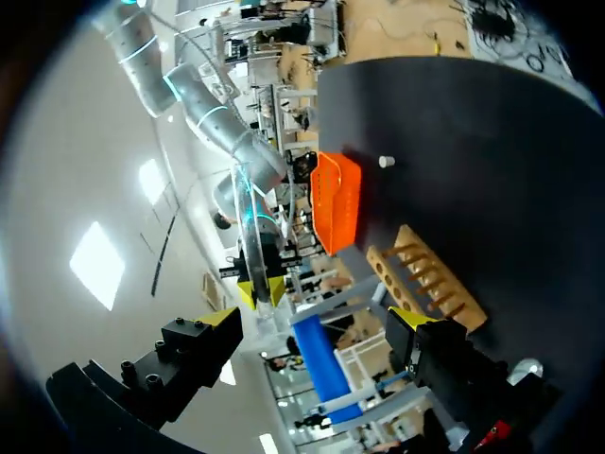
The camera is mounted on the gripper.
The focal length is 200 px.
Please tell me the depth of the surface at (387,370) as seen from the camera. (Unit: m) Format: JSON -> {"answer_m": 2.38}
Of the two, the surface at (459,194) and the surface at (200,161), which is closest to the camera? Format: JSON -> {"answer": "surface at (459,194)"}
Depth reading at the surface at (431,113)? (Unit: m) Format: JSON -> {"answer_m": 0.22}
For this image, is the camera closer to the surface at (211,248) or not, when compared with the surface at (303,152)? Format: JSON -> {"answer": false}
